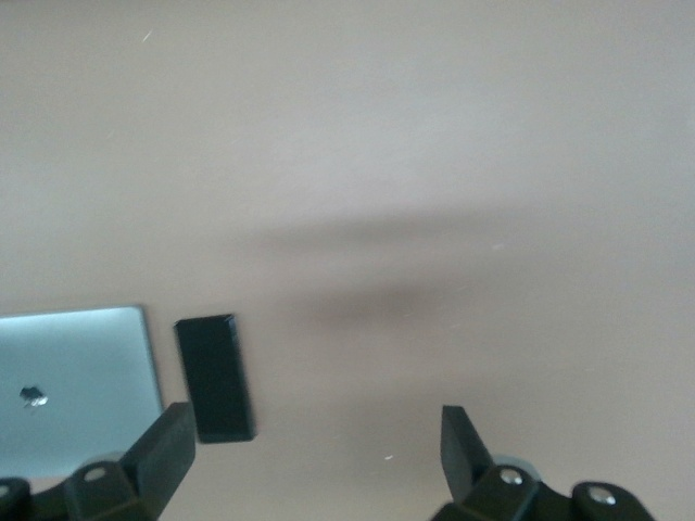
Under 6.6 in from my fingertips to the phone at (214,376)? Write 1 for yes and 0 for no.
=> 0
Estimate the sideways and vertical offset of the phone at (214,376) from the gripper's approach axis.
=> left: 5.9 in / down: 4.6 in
